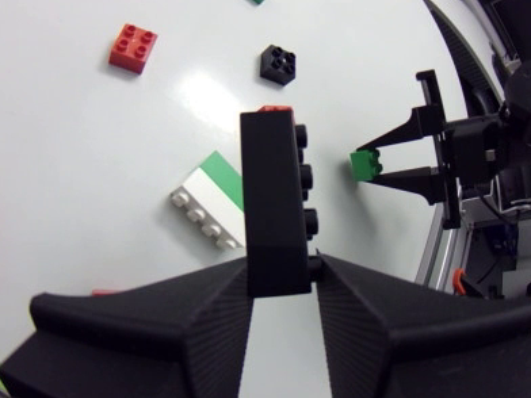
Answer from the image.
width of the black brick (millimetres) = 23
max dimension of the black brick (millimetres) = 71
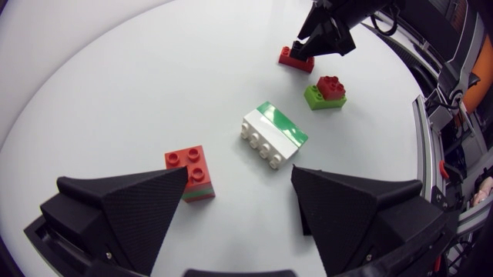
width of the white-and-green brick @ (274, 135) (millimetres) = 63
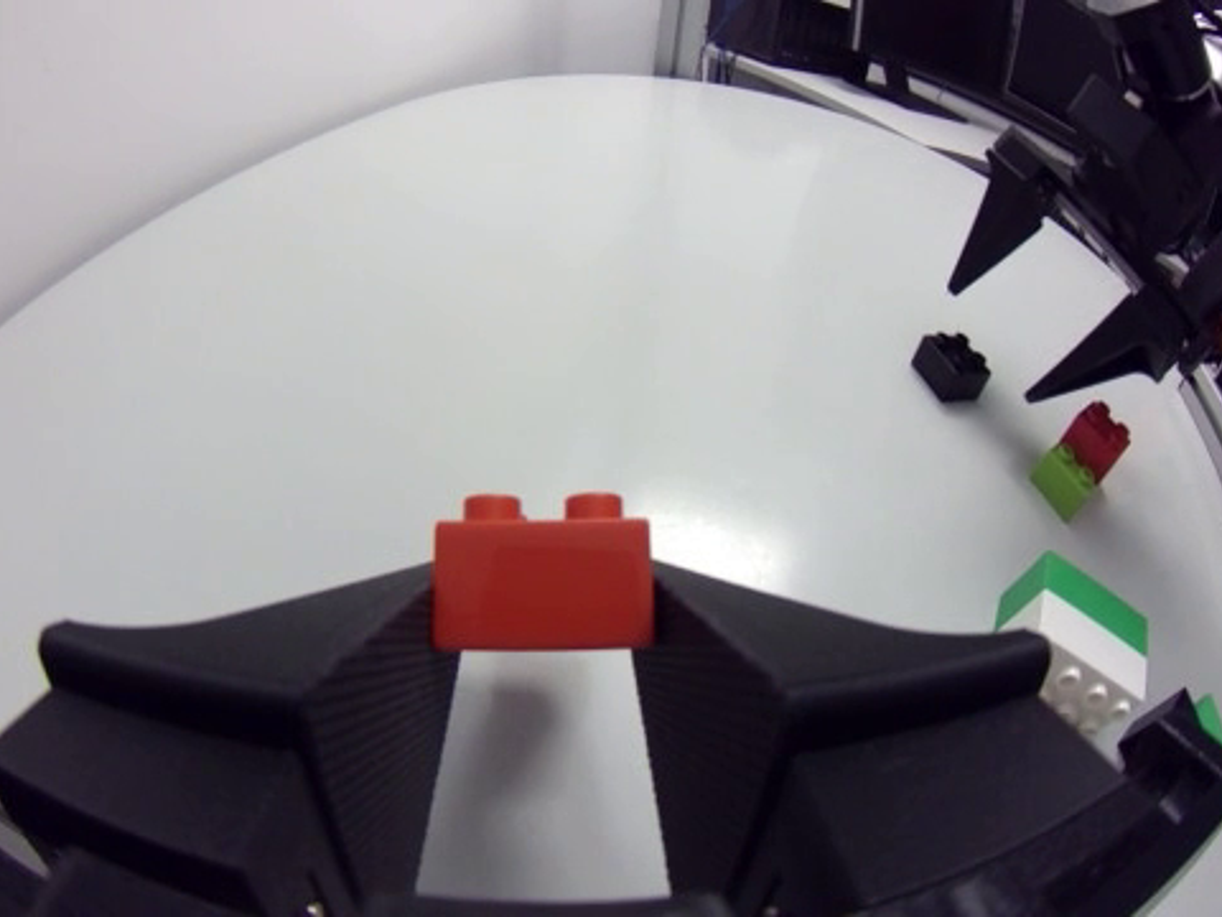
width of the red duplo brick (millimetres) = 20
